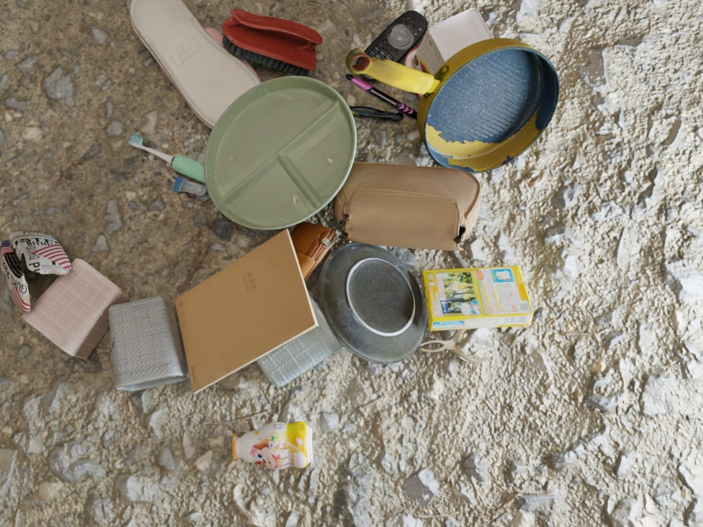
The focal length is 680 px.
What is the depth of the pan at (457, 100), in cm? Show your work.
Edges: (351, 72), (546, 57)
Real size parallel to the image plane ~ 25.6 cm
Apparent size = sqrt((546 - 351)**2 + (72 - 57)**2) = 196 px
Depth = focal length * real size / apparent size = 680 * 25.6 / 196 = 88.8 cm
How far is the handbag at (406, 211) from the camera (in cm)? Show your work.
Edges: (332, 203), (478, 213)
Real size parallel to the image plane ~ 20.2 cm
Apparent size = sqrt((478 - 332)**2 + (213 - 203)**2) = 146 px
Depth = focal length * real size / apparent size = 680 * 20.2 / 146 = 94.1 cm
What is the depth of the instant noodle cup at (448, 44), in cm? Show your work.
Edges: (405, 65), (482, 18)
Real size parallel to the image plane ~ 13.1 cm
Apparent size = sqrt((482 - 405)**2 + (65 - 18)**2) = 90 px
Depth = focal length * real size / apparent size = 680 * 13.1 / 90 = 99.0 cm
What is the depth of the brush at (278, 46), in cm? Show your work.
Edges: (221, 27), (316, 56)
Real size parallel to the image plane ~ 14.5 cm
Apparent size = sqrt((316 - 221)**2 + (56 - 27)**2) = 99 px
Depth = focal length * real size / apparent size = 680 * 14.5 / 99 = 99.6 cm
